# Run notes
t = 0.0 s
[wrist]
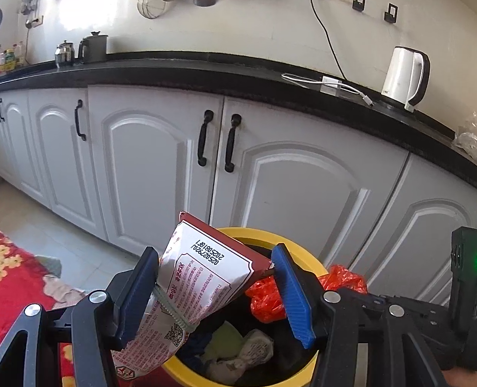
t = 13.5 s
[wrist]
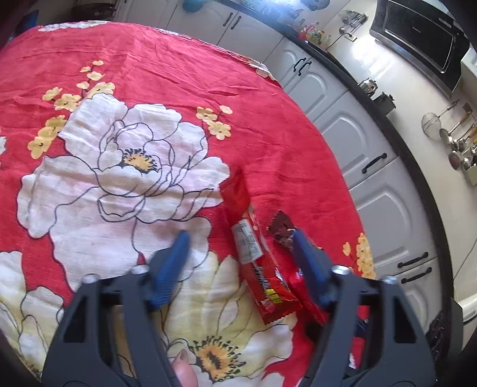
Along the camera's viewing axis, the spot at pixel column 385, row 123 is 493 millimeters out.
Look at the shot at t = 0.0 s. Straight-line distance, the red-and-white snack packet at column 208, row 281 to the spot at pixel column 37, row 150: 1007 millimeters.
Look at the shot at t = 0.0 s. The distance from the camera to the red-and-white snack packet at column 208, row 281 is 101 millimeters.
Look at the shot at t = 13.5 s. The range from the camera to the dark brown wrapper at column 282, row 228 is 148 millimeters.
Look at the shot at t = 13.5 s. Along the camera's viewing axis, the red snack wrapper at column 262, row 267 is 106 millimeters out.
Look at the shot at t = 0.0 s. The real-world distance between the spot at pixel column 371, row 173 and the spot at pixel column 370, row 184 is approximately 22 millimeters.
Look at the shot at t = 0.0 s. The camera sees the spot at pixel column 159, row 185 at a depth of 582 millimeters.
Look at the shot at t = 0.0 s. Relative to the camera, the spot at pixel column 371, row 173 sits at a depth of 420 millimeters.
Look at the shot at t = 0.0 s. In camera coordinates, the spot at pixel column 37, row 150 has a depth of 679 millimeters.
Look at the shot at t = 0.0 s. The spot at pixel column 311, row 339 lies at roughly 62 millimeters from the camera.
